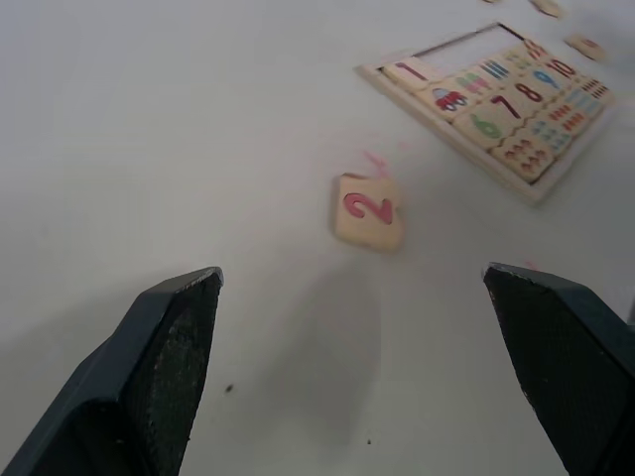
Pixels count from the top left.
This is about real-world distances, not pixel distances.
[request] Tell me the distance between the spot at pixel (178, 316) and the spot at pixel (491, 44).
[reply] about 33.3 cm
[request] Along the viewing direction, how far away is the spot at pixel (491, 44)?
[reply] about 30.9 cm
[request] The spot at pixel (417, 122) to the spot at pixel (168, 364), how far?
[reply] about 19.3 cm
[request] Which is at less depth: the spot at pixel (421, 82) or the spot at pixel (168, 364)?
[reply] the spot at pixel (168, 364)
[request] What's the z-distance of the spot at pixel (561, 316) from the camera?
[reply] about 7.2 cm
